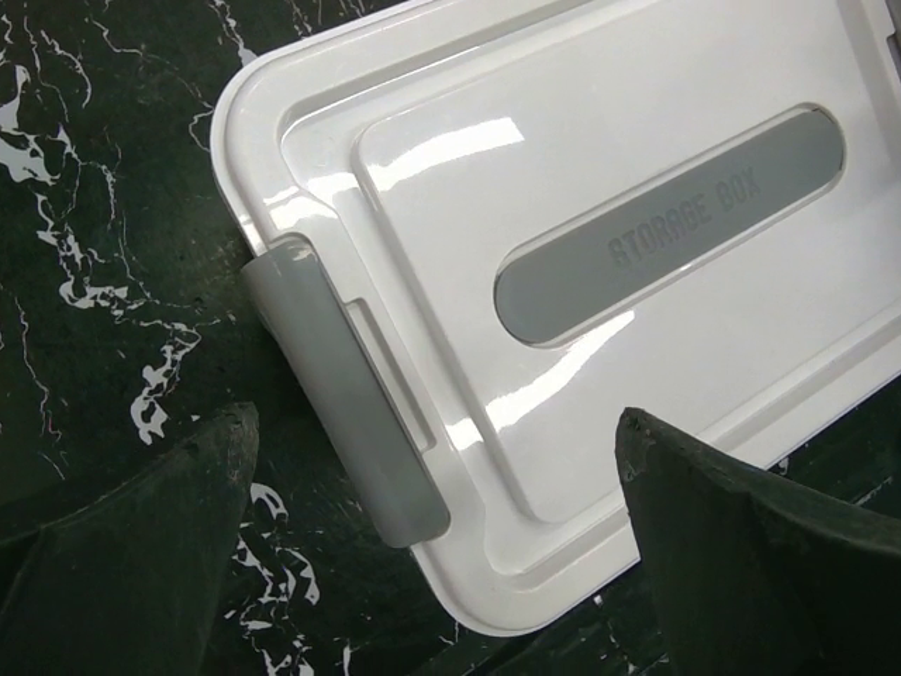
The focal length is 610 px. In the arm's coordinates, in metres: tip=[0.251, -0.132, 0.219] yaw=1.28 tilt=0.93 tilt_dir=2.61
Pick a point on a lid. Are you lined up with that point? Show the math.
Lid: at (614, 196)
Where the gripper would land if it went straight down: (394, 402)
Offset right in the image ≈ 0.079 m
Offset up in the image ≈ 0.072 m
Image right, in the arm's axes = (cos(yaw), sin(yaw)) = (cos(1.28), sin(1.28)) = (0.287, 0.958)
Image up, in the arm's axes = (-sin(yaw), cos(yaw)) = (-0.958, 0.287)
Move = offset right × image right + offset up × image up = 0.079 × (0.287, 0.958) + 0.072 × (-0.958, 0.287) = (-0.046, 0.096) m
New position = tip + move = (0.251, -0.132) + (-0.046, 0.096) = (0.205, -0.036) m
Distance to move = √((-0.046)² + 0.096²) = 0.106 m
Lined up (within 0.02 m)? 0.106 ≥ 0.02, so no
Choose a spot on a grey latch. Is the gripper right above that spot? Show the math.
Grey latch: at (299, 306)
Where the gripper would land if it went straight down: (394, 402)
Offset right in the image ≈ -0.029 m
Offset up in the image ≈ 0.030 m
Image right, in the arm's axes = (cos(yaw), sin(yaw)) = (cos(1.28), sin(1.28)) = (0.287, 0.958)
Image up, in the arm's axes = (-sin(yaw), cos(yaw)) = (-0.958, 0.287)
Move = offset right × image right + offset up × image up = -0.029 × (0.287, 0.958) + 0.030 × (-0.958, 0.287) = (-0.037, -0.019) m
New position = tip + move = (0.251, -0.132) + (-0.037, -0.019) = (0.214, -0.151) m
Distance to move = √((-0.037)² + (-0.019)²) = 0.042 m
Lined up (within 0.02 m)? 0.042 ≥ 0.02, so no
